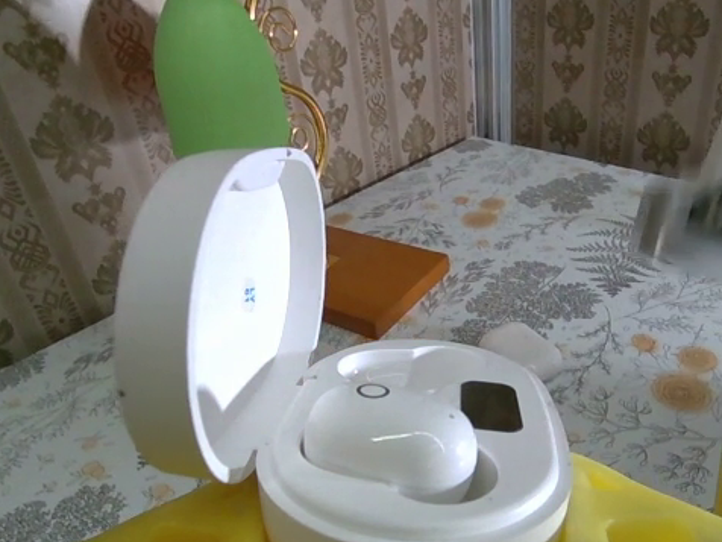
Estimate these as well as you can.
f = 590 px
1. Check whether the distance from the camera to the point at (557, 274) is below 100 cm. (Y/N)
Y
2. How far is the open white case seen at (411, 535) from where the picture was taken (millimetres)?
57 mm
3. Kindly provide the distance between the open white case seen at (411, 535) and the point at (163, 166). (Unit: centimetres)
58.0 cm
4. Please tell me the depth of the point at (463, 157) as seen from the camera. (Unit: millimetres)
810 mm
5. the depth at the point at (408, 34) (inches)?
29.7 in
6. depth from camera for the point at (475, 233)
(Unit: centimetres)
62.1 cm
